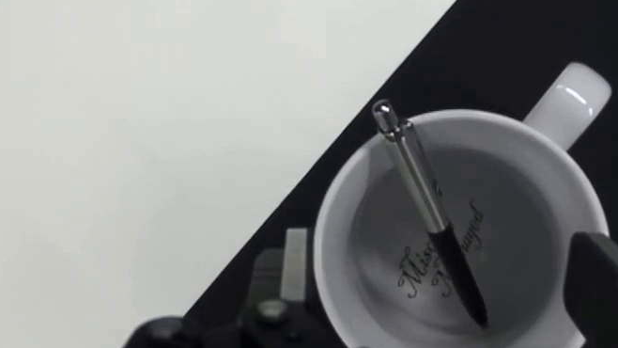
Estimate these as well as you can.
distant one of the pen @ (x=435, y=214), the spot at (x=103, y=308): The spot at (x=103, y=308).
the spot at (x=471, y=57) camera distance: 298 mm.
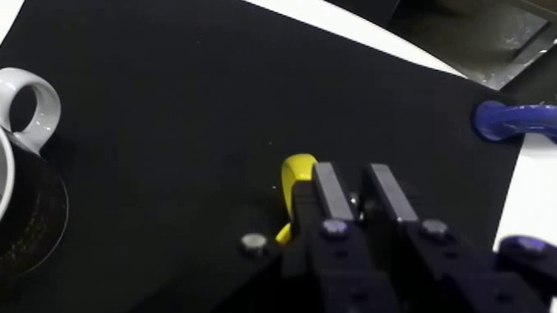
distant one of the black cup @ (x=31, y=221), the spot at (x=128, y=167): The spot at (x=128, y=167).
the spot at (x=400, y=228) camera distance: 136 mm.
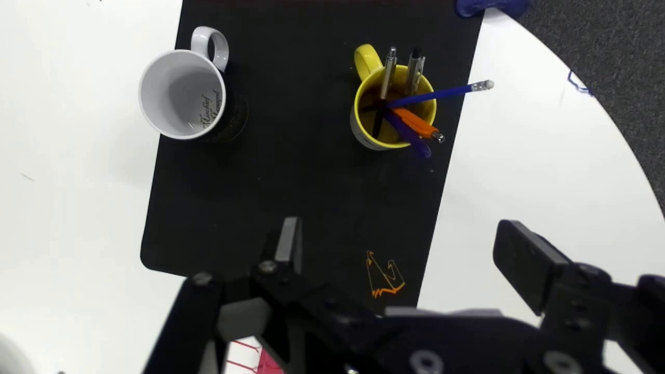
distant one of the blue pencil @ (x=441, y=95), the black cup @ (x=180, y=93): The black cup.
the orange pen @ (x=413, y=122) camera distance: 356 mm.
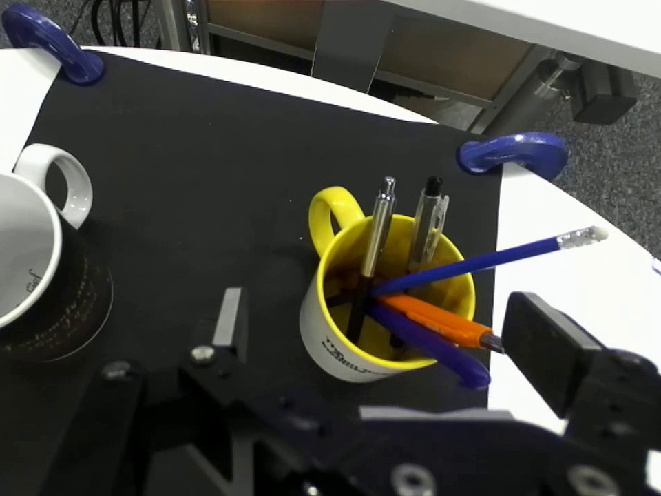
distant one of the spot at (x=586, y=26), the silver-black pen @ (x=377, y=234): The spot at (x=586, y=26).
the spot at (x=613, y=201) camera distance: 1332 mm.
